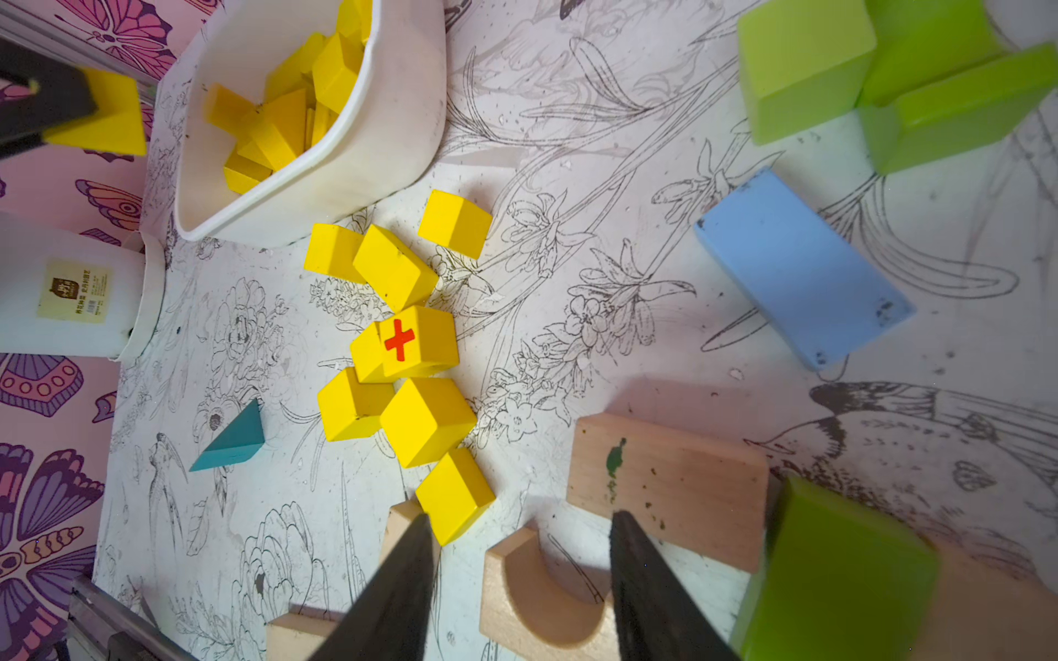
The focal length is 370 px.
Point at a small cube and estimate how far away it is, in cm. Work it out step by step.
Location: (453, 494)
Endpoints: (425, 511), (484, 477)
Size in the image = √((484 - 425)² + (511 - 477)²) = 68 px
True size ≈ 3.4 cm
Distance = focal length · true size / size in the image = 370 · 3.4 / 68 = 18.5 cm
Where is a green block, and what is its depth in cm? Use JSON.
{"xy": [835, 602], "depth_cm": 9.4}
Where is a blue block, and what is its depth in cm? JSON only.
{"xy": [824, 297], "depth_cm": 11.5}
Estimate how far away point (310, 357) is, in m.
0.286
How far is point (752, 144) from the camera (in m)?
0.144
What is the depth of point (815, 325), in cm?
11.5
